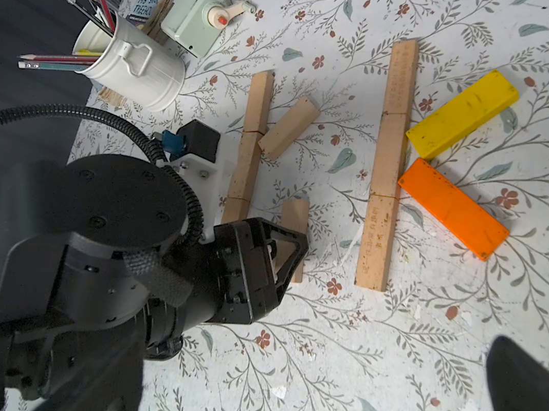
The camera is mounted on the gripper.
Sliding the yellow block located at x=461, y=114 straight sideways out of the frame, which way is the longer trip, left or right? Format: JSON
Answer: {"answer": "left"}
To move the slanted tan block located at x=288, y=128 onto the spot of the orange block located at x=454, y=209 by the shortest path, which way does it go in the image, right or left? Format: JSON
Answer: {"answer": "right"}
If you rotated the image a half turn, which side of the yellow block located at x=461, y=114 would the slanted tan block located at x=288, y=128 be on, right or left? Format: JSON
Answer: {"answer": "right"}
